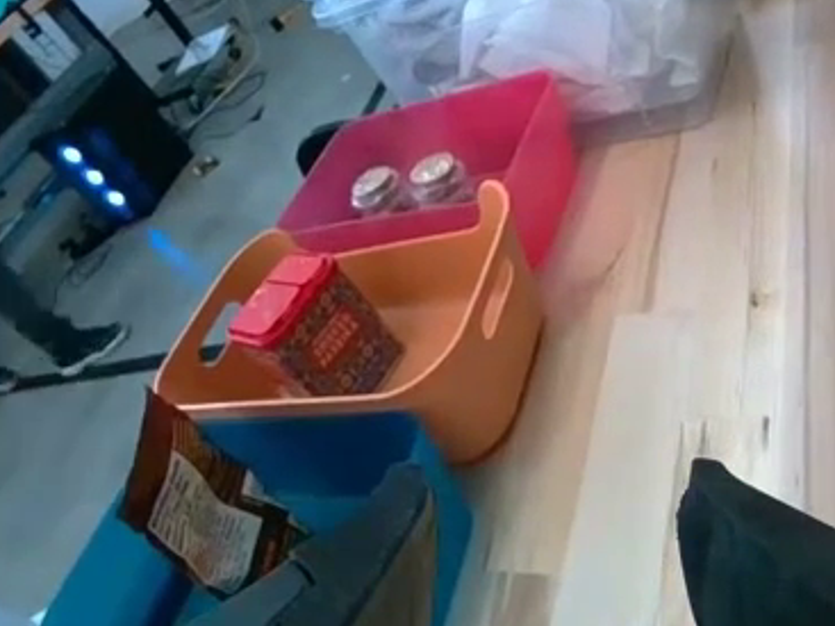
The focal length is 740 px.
Question: I need the approach-axis distance from the fingertips to the dark packet. Give it in centimeters.
Answer: ~19.3 centimetres

Question: Tell me whether the dark packet is above or below the gripper axis in the wrist view, and how far. Give it in centimeters.
Answer: down by 12.9 centimetres

Question: Sideways move to line up with the dark packet, please. Give it in centimeters.
Answer: left by 12.7 centimetres

Question: Robot, is the orange tray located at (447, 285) under 80 centimetres from your finger tips?
Answer: yes

